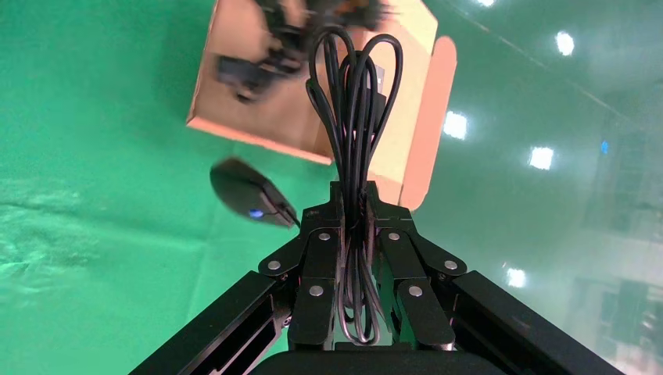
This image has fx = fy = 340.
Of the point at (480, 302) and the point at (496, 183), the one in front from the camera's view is the point at (480, 302).
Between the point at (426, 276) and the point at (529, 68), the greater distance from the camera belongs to the point at (529, 68).
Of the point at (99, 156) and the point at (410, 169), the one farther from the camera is the point at (410, 169).
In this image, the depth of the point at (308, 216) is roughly 128 mm.
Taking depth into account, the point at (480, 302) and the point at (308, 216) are 66 mm apart.
